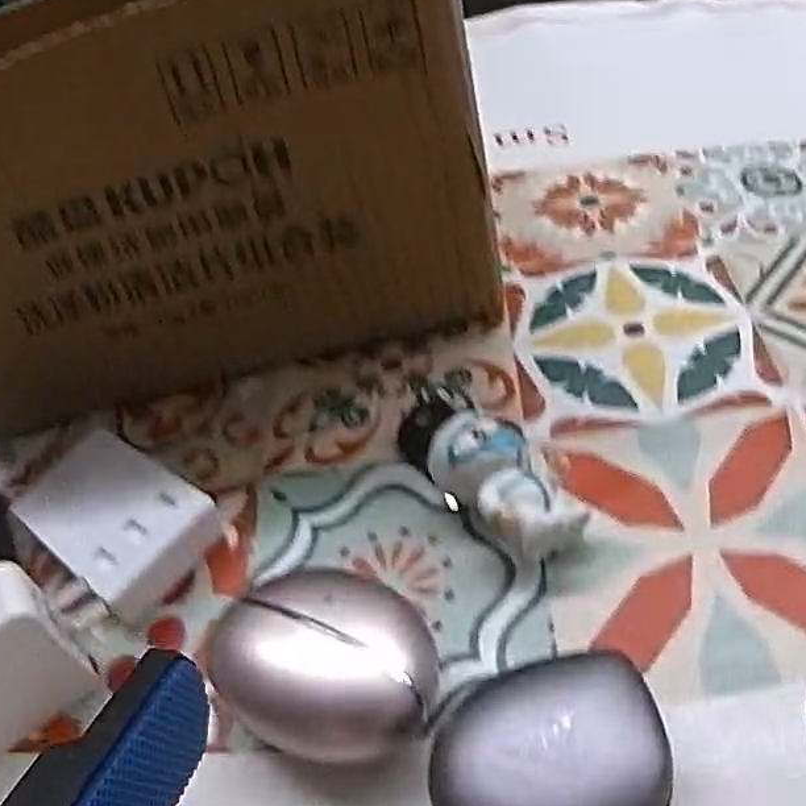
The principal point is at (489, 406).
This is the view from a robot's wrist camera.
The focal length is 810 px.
Query: Give three numbers, x, y, z, in centimeters: the position of the small blue-and-white figurine relative to the camera, with axes x right, y down, z forward.
Result: -0.9, 0.7, 23.1
